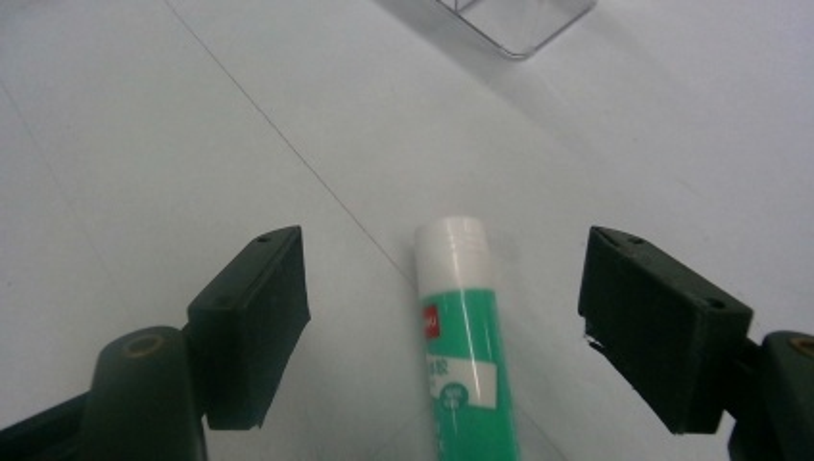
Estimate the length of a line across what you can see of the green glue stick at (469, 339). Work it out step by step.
True size ≈ 2.3 cm
Endpoints: (427, 345), (500, 336)
Size in the image = sqrt((500 - 427)^2 + (345 - 336)^2) = 74 px
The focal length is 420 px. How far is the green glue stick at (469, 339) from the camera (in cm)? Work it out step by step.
Distance from the camera = focal length * true size / size in the image = 420 * 2.3 / 74 = 13.1 cm
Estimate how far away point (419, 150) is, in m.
0.181
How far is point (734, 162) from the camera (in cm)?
16.8
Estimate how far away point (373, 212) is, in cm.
17.2
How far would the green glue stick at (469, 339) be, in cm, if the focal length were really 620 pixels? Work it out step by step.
Distance from the camera = focal length * true size / size in the image = 620 * 2.3 / 74 = 19.3 cm
